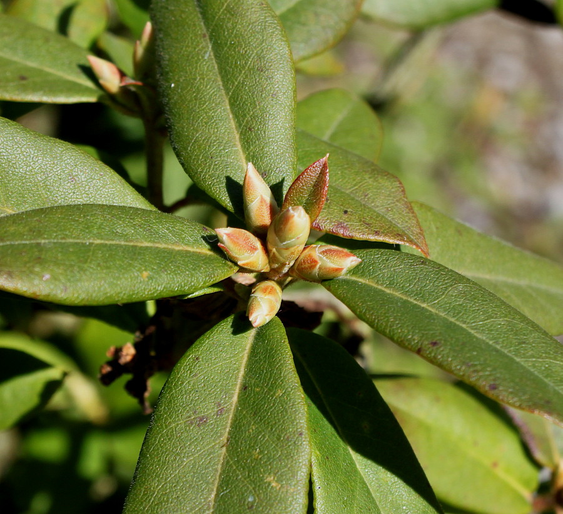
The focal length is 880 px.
**Question:** Tell me the distance from the camera to the spot at <284, 108>. Give it in cm. Digits only.
**Answer:** 17.7

**Question:** Estimate the camera's range to the elongated leaf at <361, 197>. Give it in cm. Digits only.
**Answer:** 18.0

**Question:** Distance from the terminal bud cluster at <281, 241> to the elongated leaf at <361, 197>? Give it in cm. Digits only.
**Answer:** 2.5

**Question:** Depth to the terminal bud cluster at <281, 241>, please. Give it in cm. Digits only.
**Answer:** 16.4

**Question:** Nearer to camera: the spot at <116, 261>, or the spot at <206, 102>?
**Answer:** spot at <116, 261>

**Question:** Give the depth of the spot at <109, 190> relative to the camera. Give it in cm. Digits only.
**Answer:** 17.4

